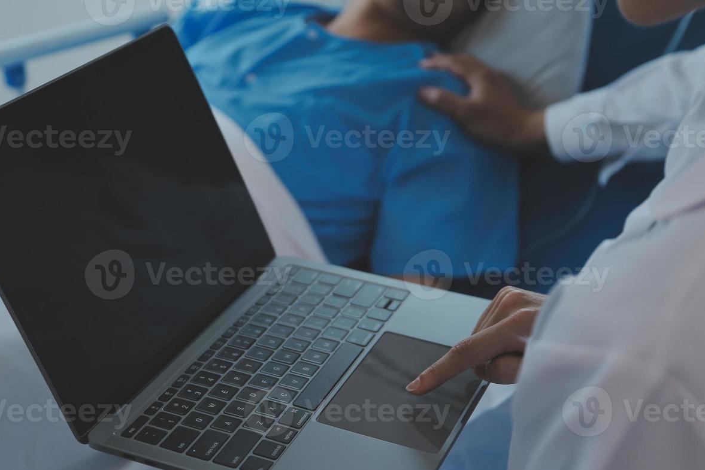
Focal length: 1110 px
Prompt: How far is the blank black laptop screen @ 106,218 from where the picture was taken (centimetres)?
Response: About 79.1 centimeters from the camera.

